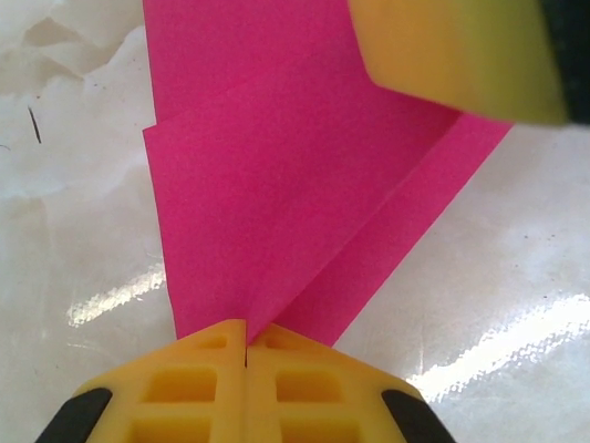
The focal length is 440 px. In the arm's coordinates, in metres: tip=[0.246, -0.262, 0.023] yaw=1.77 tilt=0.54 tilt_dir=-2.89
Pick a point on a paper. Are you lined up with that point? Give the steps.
Paper: at (297, 183)
Spot straight below the gripper: (249, 327)
Gap right in the picture ~ 0.011 m
Gap up in the picture ~ 0.034 m
Picture right, in the arm's axes = (cos(yaw), sin(yaw)) = (cos(1.77), sin(1.77)) = (-0.198, 0.980)
Picture up, in the arm's axes = (-sin(yaw), cos(yaw)) = (-0.980, -0.198)
Move = gap right * picture right + gap up * picture up = 0.011 * (-0.198, 0.980) + 0.034 * (-0.980, -0.198) = (-0.035, 0.004) m
Target = tip + move = (0.246, -0.262) + (-0.035, 0.004) = (0.211, -0.258) m
Length of the move = sqrt((-0.035)**2 + 0.004**2) = 0.035 m
Lined up (within 0.02 m)? 0.035 >= 0.02, so no
